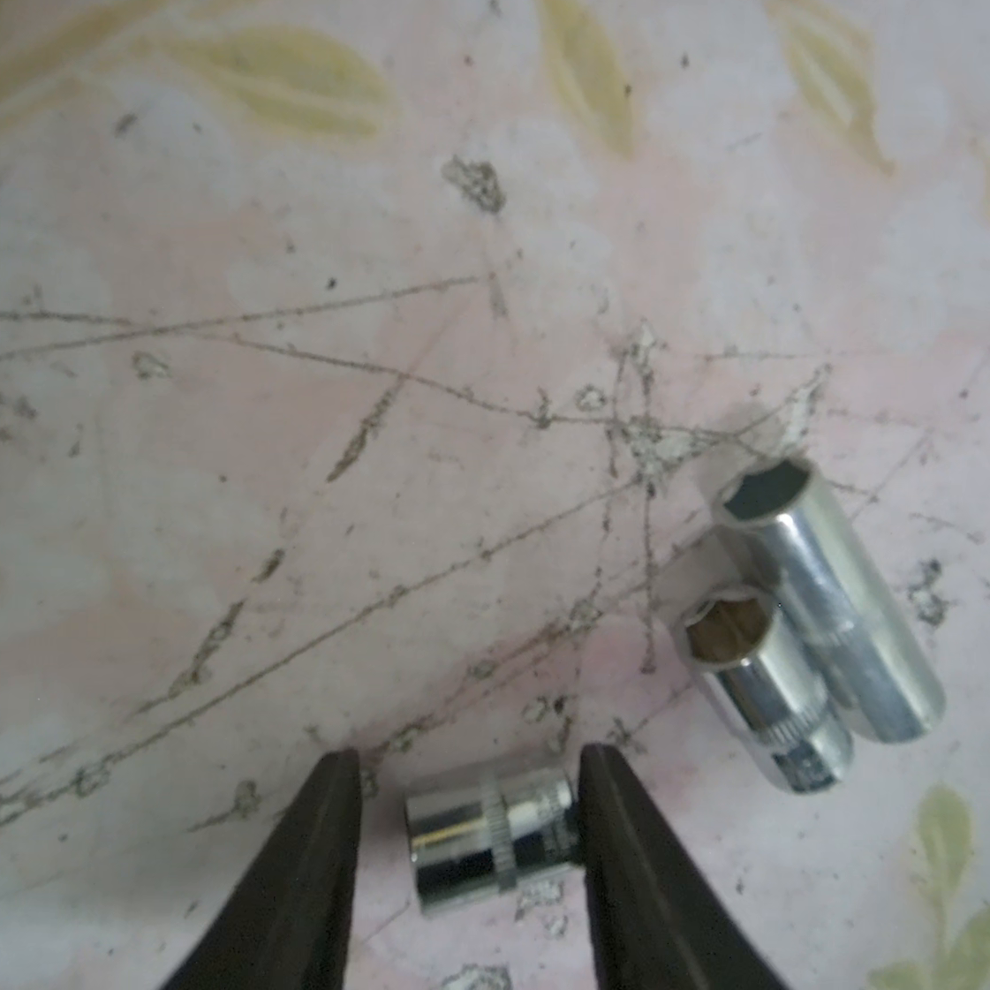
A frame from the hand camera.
1. How wide does the short socket @ (737,638) measure?
Approximately 16 millimeters
2. Tell me how far into the scene the short socket @ (737,638) sits, measured from the camera.
Approximately 93 millimeters
